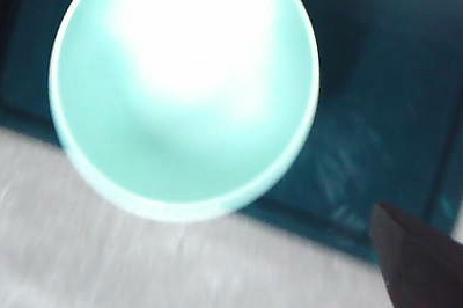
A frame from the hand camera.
Determine whether the bowl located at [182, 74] is within 0.3 m of the end-effector fingertips.
Answer:
yep
Determine whether the plate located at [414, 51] is within 0.073 m of the end-effector fingertips.
Answer:
nope
